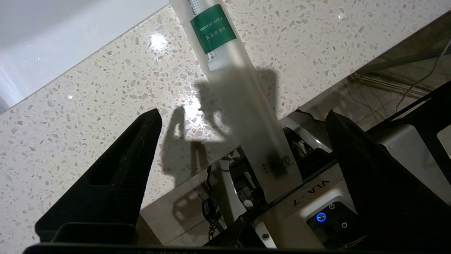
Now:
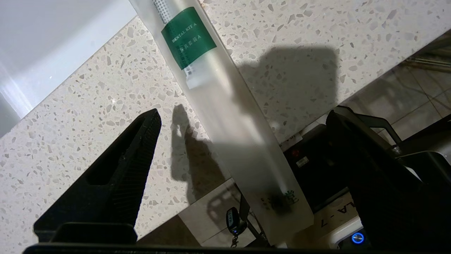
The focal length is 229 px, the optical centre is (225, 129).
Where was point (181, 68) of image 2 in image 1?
[205, 53]
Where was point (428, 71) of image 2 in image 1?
[372, 88]
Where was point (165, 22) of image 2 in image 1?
[195, 13]
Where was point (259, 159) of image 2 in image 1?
[263, 130]
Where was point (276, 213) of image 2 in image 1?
[274, 175]
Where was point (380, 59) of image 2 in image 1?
[352, 60]
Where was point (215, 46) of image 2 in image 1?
[235, 37]
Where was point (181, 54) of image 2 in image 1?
[207, 41]
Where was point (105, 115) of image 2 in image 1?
[127, 89]
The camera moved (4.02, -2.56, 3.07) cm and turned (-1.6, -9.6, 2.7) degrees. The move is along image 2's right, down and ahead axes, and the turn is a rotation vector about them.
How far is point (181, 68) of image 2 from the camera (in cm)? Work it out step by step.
In image 1: (205, 53)
Lens distortion: small
Corrected for the turn = (205, 53) rotated by (1.6, 9.6, -2.7) degrees = (240, 46)
Parallax in x = 240 - 181 = 59 px
Pixels from centre = 240 - 225 = 15 px
Depth = (focal length * move right - pixels from centre * move ahead) / parallax = (229 * 4.02 - 15 * 3.07) / 59 = (920.58 - 46.05) / 59 = 874.53 / 59 = 14.8 cm
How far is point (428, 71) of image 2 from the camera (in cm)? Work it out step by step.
In image 1: (372, 88)
Lens distortion: small
Corrected for the turn = (372, 88) rotated by (1.6, 9.6, -2.7) degrees = (432, 66)
Parallax in y = 66 - 71 = -5 px, too small to triangulate
Depth by eye ~ 92.4 cm
